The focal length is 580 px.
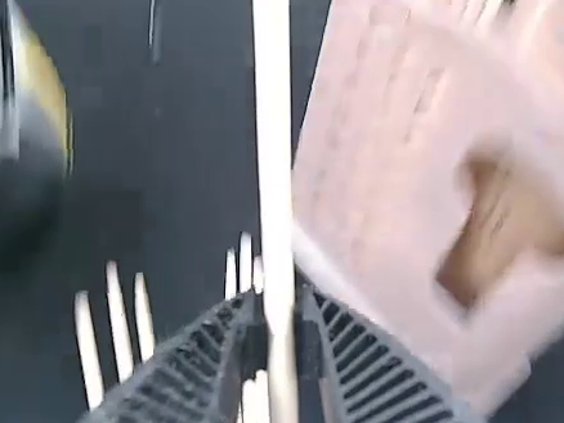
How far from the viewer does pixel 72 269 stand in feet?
0.923

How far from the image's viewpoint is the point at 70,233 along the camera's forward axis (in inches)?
11.53

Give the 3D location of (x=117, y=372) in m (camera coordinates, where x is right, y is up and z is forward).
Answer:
(-0.070, -0.069, 0.255)

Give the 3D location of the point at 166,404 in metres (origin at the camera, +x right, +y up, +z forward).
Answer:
(-0.018, -0.031, 0.094)

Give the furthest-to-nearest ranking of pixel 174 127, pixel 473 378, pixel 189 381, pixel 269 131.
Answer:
1. pixel 174 127
2. pixel 473 378
3. pixel 269 131
4. pixel 189 381

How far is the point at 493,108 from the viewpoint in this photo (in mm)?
179

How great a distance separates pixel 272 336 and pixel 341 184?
0.444ft

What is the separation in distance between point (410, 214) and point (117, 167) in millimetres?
169

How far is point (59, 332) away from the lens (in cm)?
26.1

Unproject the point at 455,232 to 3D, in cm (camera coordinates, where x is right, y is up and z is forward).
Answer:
(6.4, -0.8, 21.3)

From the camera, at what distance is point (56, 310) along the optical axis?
26.7 centimetres

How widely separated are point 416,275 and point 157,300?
0.397ft

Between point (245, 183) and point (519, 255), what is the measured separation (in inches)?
6.79

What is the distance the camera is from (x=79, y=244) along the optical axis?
11.40 inches

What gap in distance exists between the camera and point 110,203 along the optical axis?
30.7cm

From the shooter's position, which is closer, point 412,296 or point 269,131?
point 269,131

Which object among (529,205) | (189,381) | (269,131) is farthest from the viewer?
(529,205)

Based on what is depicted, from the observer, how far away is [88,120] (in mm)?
340

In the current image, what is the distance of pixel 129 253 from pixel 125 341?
0.153ft

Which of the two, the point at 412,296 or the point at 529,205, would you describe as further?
the point at 412,296

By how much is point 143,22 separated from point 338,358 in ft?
1.175

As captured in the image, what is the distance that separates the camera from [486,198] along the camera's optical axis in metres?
0.195

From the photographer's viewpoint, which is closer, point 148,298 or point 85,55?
point 148,298
